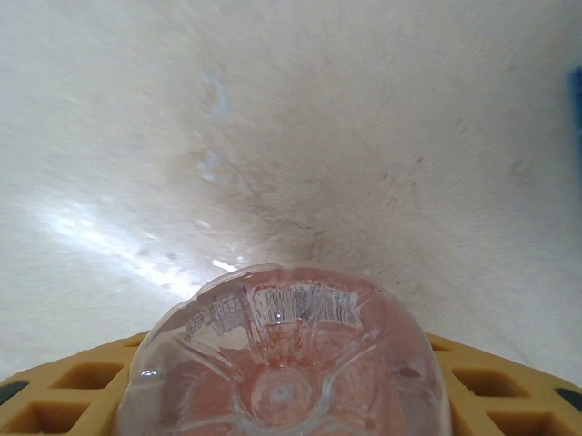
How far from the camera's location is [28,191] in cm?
13.0

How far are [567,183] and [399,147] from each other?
0.062 meters

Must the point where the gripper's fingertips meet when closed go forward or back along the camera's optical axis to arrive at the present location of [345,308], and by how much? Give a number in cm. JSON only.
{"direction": "back", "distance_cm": 2.4}

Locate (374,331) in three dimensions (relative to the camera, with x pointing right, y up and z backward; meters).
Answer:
(0.016, -0.022, -0.066)

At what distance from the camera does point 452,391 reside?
0.205 feet

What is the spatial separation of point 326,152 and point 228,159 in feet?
0.113

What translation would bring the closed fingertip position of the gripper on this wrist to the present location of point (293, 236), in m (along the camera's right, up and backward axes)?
(0.001, 0.026, -0.040)

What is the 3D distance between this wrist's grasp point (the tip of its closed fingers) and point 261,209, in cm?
5.3

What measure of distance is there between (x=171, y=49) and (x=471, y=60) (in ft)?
0.321

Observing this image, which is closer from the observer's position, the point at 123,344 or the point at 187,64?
the point at 123,344

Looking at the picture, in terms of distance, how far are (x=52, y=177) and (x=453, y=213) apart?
0.146m

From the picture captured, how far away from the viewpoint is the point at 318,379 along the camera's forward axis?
61mm

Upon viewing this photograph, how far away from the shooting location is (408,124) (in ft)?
0.399

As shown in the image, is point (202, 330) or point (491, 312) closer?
point (202, 330)

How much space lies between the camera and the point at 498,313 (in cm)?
14.2

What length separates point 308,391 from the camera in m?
0.060

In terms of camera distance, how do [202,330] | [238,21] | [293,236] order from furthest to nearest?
[293,236] > [238,21] > [202,330]

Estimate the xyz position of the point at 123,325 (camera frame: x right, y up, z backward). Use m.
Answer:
(-0.068, -0.045, -0.146)

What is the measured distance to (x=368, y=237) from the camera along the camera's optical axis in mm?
133

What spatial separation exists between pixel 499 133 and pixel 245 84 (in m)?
0.088

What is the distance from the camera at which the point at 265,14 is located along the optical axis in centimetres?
11.3

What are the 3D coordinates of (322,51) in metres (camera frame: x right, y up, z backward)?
(0.011, 0.053, -0.116)

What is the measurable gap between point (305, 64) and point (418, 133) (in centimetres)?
4.5

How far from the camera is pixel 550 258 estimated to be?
0.441 ft

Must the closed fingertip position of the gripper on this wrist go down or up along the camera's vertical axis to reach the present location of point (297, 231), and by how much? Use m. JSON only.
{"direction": "up", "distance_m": 0.028}

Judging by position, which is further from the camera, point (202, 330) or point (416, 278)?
point (416, 278)

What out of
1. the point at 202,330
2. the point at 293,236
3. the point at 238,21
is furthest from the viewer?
the point at 293,236
